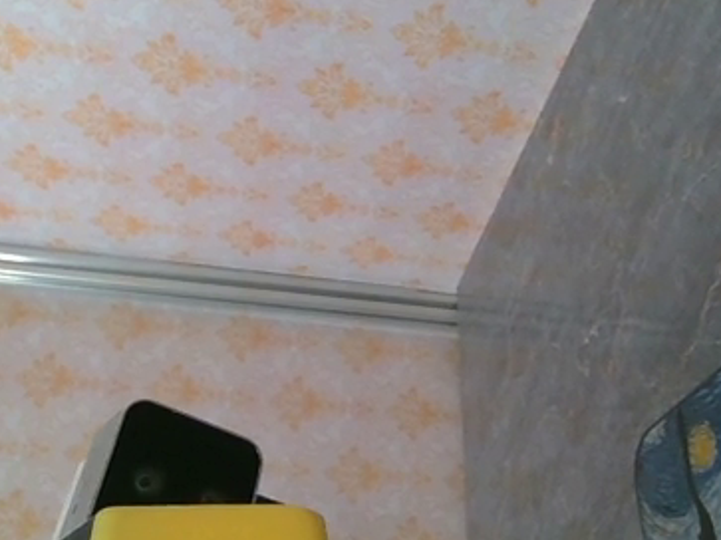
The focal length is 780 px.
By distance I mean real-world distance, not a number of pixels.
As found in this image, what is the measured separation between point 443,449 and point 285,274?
253 mm

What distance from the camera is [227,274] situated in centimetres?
84.2

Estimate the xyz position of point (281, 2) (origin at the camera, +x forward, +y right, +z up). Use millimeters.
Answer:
(559, -54, 185)

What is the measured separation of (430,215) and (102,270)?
1.140 ft

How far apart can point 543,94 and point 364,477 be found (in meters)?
0.407

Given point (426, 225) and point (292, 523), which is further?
point (426, 225)

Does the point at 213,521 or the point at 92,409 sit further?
the point at 92,409

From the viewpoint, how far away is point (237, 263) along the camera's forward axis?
840 mm

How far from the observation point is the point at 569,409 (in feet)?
1.566

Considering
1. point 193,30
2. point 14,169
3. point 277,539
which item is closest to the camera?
point 277,539

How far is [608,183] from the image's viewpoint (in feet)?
1.513

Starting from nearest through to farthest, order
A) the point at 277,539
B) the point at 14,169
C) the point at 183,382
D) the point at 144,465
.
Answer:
the point at 277,539 < the point at 144,465 < the point at 14,169 < the point at 183,382

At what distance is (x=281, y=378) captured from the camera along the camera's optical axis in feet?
2.688

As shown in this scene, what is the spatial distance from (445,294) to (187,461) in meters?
0.670

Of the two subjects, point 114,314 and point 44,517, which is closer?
point 44,517

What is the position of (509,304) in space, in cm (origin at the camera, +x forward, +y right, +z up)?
(62.9, 12.2, -2.9)

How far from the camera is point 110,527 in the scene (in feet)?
0.399

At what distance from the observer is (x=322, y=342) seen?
2.781 feet

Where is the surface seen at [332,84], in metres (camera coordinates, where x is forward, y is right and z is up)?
(0.620, -0.021, 0.144)

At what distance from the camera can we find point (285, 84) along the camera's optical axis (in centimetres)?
62.4

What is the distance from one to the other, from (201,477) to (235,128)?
19.36 inches

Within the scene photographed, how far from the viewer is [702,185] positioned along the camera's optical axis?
1.168ft

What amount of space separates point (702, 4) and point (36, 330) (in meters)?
0.683
